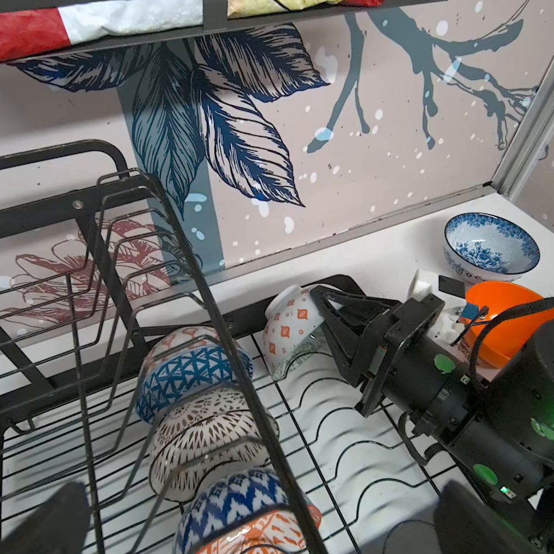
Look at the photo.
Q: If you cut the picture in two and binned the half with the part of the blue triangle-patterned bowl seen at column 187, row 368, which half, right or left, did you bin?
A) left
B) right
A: A) left
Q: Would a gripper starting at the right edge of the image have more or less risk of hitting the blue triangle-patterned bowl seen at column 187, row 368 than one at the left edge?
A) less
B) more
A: A) less
